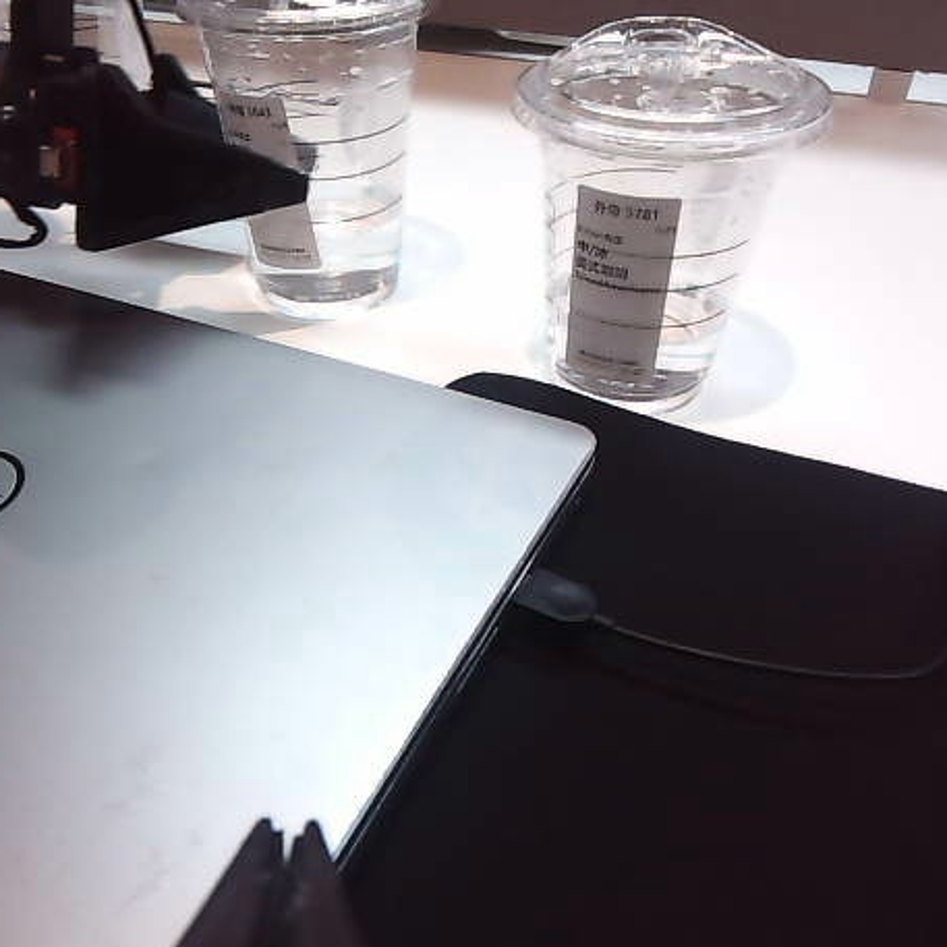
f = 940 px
**Question:** To get the cup seen at [666, 119] straight ahead of the gripper, up or down in its camera view?
(1) down
(2) up
**Answer:** 2

**Question:** Need to know: does aligning with the laptop require a leftward move of the jaws?
(1) No
(2) Yes
**Answer:** 2

**Question:** For the cup seen at [666, 119], what's the left/right correction for the gripper?
(1) right: 8.7 cm
(2) left: 8.7 cm
**Answer:** 1

**Question:** Need depth of the laptop from the camera.
(1) 24.7 cm
(2) 15.8 cm
(3) 10.2 cm
**Answer:** 1

